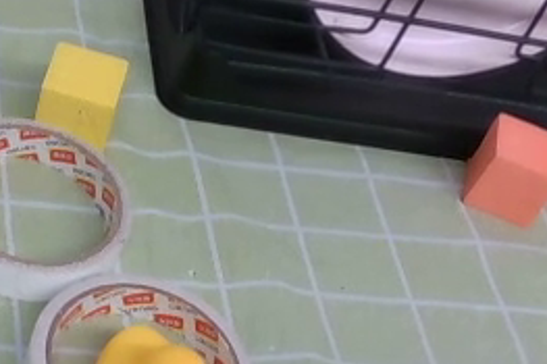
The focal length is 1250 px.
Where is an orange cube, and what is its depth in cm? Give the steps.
Location: (514, 173)
Edge pixels: (497, 217), (534, 125)
Span in the image = √((534 - 497)² + (217 - 125)²) = 99 px
Physical span ≈ 5.0 cm
Distance = focal length · physical span / span in the image = 1250 · 5.0 / 99 = 63.1 cm
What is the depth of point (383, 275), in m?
0.60
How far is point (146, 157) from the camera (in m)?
0.61
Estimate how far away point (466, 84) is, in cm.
67.5
